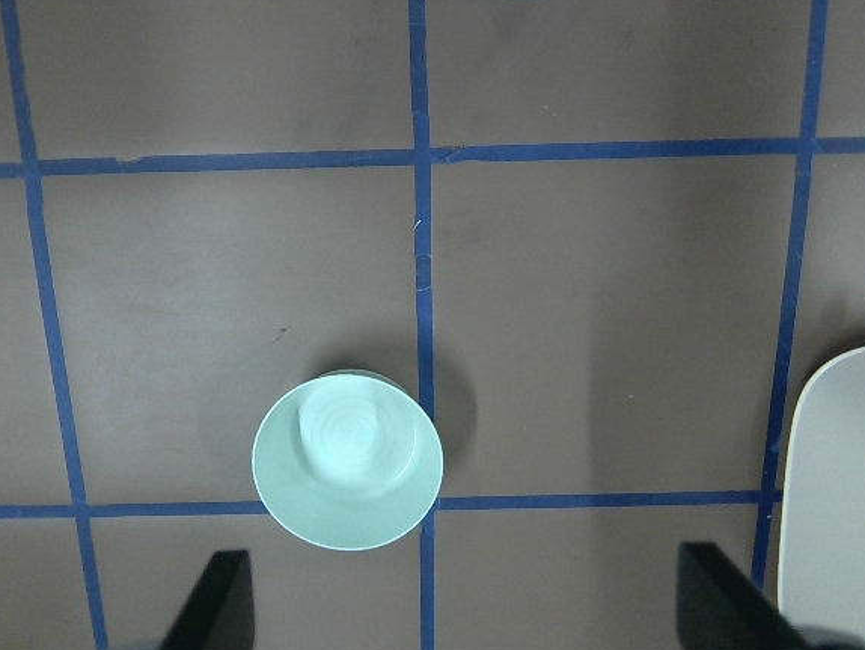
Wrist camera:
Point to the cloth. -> not visible
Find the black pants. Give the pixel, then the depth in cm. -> black pants not visible
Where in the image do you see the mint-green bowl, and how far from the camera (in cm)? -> (348, 462), 48.0 cm
